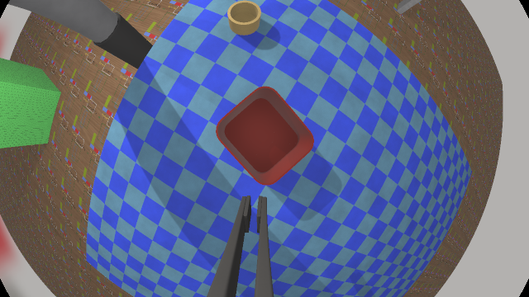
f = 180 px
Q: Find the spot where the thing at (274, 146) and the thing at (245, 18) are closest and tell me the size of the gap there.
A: Around 125 mm.
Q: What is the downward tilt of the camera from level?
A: Around 83°.
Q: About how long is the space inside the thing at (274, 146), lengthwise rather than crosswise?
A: Around 106 mm.
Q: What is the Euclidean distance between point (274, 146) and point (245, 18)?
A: Around 251 mm.
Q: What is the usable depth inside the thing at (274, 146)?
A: Around 73 mm.
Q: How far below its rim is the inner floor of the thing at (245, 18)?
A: Around 34 mm.
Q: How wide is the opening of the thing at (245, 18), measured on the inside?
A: Around 48 mm.
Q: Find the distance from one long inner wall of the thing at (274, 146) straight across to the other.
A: Around 95 mm.
